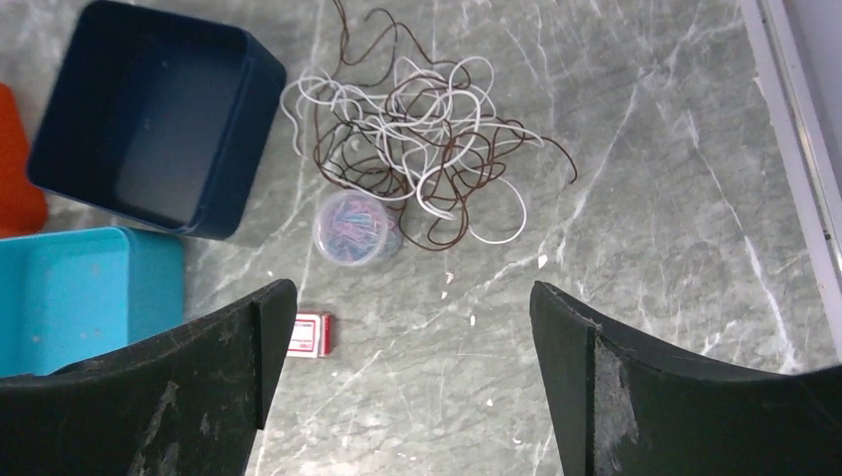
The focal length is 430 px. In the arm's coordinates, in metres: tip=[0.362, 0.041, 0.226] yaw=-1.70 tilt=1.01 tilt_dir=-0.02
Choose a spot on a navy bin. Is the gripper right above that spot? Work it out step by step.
Navy bin: pixel (156, 123)
Going straight down, the gripper lands at: (467, 292)
Offset right in the image: about -0.310 m
Offset up in the image: about 0.168 m
Image right, in the arm's axes = (cos(yaw), sin(yaw)) = (cos(-1.70), sin(-1.70)) = (-0.129, -0.992)
Image up, in the arm's axes = (-sin(yaw), cos(yaw)) = (0.992, -0.129)
Move = offset right * image right + offset up * image up = -0.310 * (-0.129, -0.992) + 0.168 * (0.992, -0.129) = (0.207, 0.286) m
Target = tip + move = (0.362, 0.041) + (0.207, 0.286) = (0.569, 0.327) m
Length of the move = sqrt(0.207^2 + 0.286^2) = 0.353 m
Lined up (within 0.02 m)? 0.353 >= 0.02, so no
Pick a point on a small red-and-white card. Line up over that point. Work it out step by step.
Small red-and-white card: pixel (311, 332)
Going straight down, the gripper lands at: (467, 292)
Offset right in the image: about -0.132 m
Offset up in the image: about -0.034 m
Image right, in the arm's axes = (cos(yaw), sin(yaw)) = (cos(-1.70), sin(-1.70)) = (-0.129, -0.992)
Image up, in the arm's axes = (-sin(yaw), cos(yaw)) = (0.992, -0.129)
Move = offset right * image right + offset up * image up = -0.132 * (-0.129, -0.992) + (-0.034) * (0.992, -0.129) = (-0.017, 0.135) m
Target = tip + move = (0.362, 0.041) + (-0.017, 0.135) = (0.345, 0.176) m
Length of the move = sqrt((-0.017)^2 + 0.135^2) = 0.136 m
Lined up before the move (within 0.02 m)? 0.136 >= 0.02, so no
